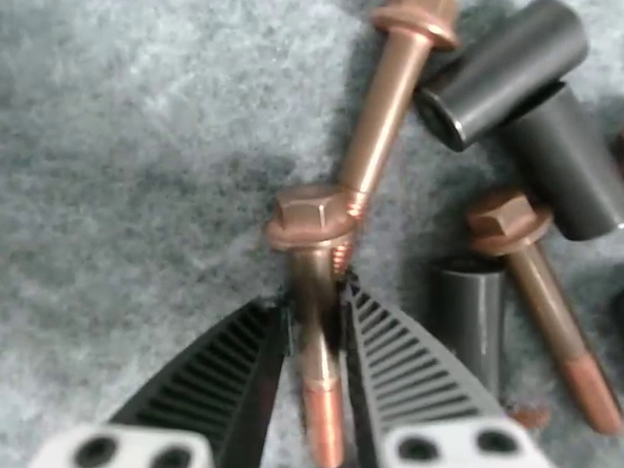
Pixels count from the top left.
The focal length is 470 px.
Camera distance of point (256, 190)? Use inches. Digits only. 4.5
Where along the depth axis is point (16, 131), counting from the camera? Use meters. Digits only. 0.109
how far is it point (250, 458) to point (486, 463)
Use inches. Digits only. 1.8
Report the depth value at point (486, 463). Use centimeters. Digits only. 6.8
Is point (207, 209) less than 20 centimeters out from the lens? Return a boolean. true
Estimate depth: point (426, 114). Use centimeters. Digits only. 11.0
